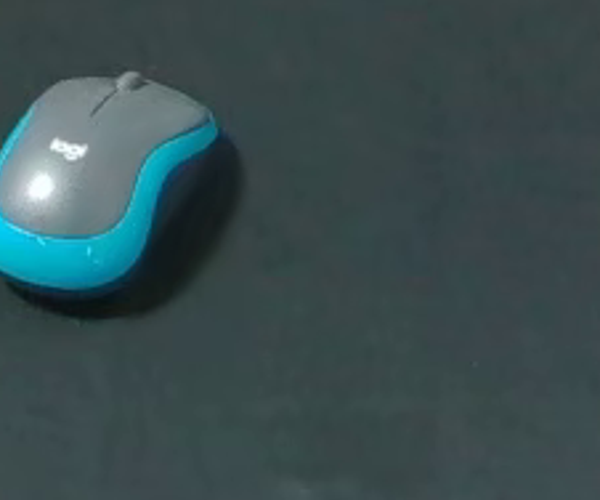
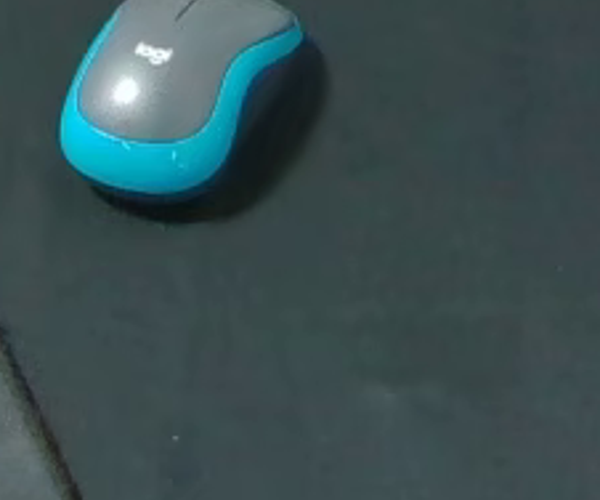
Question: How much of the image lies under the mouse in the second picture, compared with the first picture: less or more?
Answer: more

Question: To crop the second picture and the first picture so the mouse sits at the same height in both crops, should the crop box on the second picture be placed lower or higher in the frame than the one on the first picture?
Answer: higher

